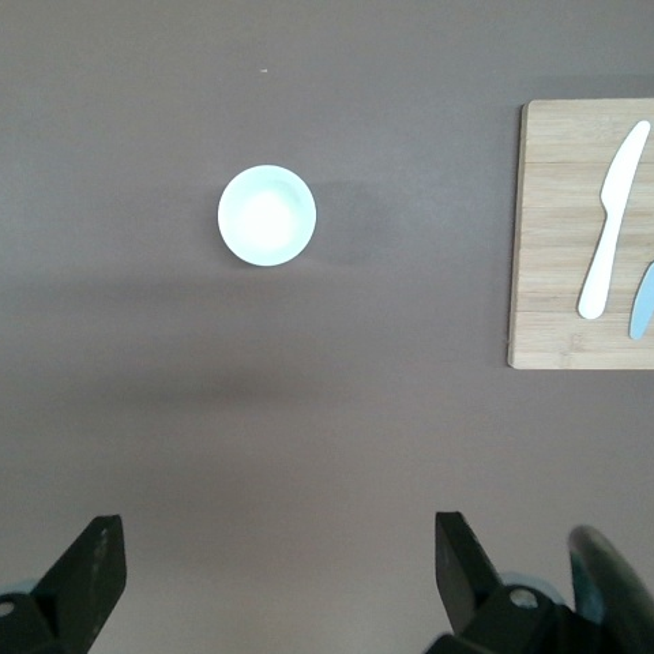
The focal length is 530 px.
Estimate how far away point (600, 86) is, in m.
0.456
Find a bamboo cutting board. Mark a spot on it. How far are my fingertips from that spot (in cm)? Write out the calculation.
Where the fingertips would meet: pixel (279, 521), depth ≈ 16.4 cm
Bamboo cutting board: pixel (572, 136), depth ≈ 45.3 cm
Ahead = object depth − fingertip depth = 45.3 − 16.4 = 28.9 cm
Right of the fingertips ≈ 23.5 cm
Down from the fingertips ≈ -22.6 cm
Distance = √(ahead² + right² + down²) = √(28.9² + 23.5² + (-22.6)²) = 43.6 cm
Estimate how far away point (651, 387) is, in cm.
50.4
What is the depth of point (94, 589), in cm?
12.9
